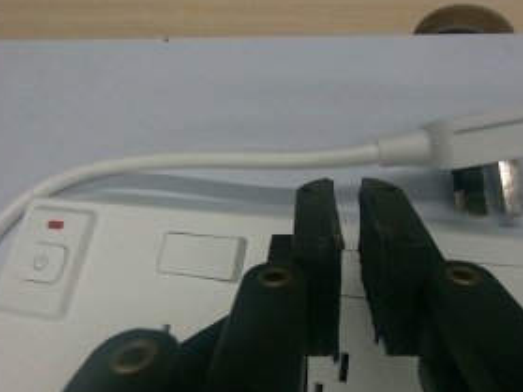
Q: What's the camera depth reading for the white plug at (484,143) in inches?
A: The picture puts the white plug at (484,143) at a depth of 4.5 inches.
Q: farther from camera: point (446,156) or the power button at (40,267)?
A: Of point (446,156) and the power button at (40,267), the one farther from the camera is the power button at (40,267).
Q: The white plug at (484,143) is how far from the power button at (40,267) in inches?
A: The real-world distance between the power button at (40,267) and the white plug at (484,143) is approximately 6.0 inches.
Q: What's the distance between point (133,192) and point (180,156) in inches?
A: The straight-line distance between point (133,192) and point (180,156) is 1.5 inches.
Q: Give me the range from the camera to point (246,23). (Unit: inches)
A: Looking through the camera, point (246,23) is about 9.2 inches away.
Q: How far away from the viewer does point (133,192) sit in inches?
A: The distance from the camera to point (133,192) comes out to 7.3 inches.
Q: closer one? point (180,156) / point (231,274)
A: Looking at point (180,156) and point (231,274), the camera sits closer to point (231,274).
